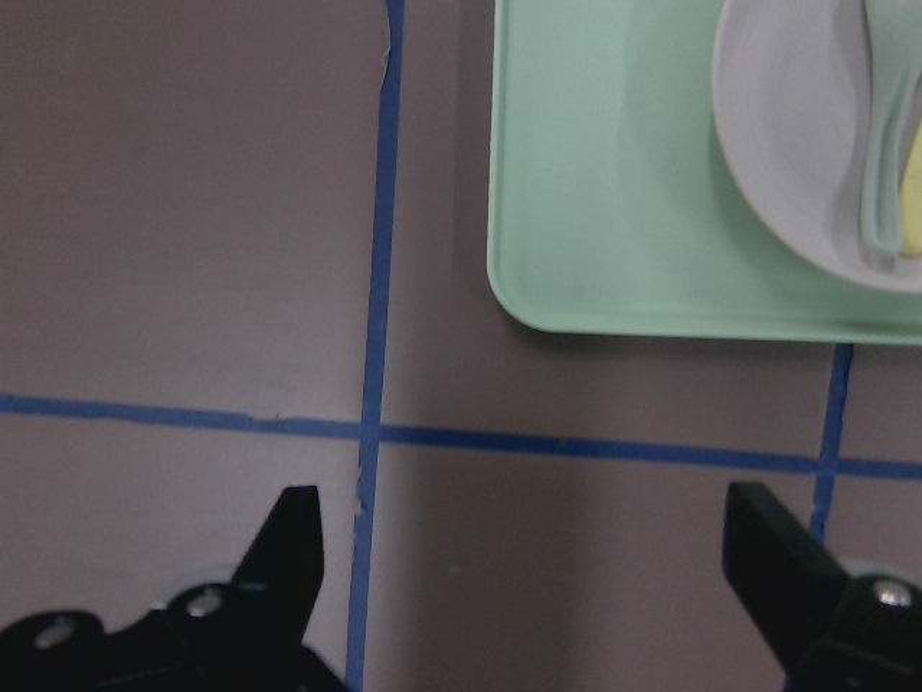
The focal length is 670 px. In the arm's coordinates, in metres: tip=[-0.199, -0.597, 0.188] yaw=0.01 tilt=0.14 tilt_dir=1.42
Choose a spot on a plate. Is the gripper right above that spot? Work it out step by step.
Plate: pixel (793, 61)
Spot straight below the gripper: (496, 394)
Error right in the picture ≈ 0.146 m
Error up in the picture ≈ 0.163 m
Picture right, in the arm's axes = (cos(yaw), sin(yaw)) = (cos(0.01), sin(0.01)) = (1.000, 0.010)
Picture up, in the arm's axes = (-sin(yaw), cos(yaw)) = (-0.010, 1.000)
Move = error right × picture right + error up × picture up = 0.146 × (1.000, 0.010) + 0.163 × (-0.010, 1.000) = (0.144, 0.164) m
Target = tip + move = (-0.199, -0.597) + (0.144, 0.164) = (-0.055, -0.433) m
Distance to move = √(0.144² + 0.164²) = 0.218 m
Lined up (within 0.02 m)? 0.218 ≥ 0.02, so no
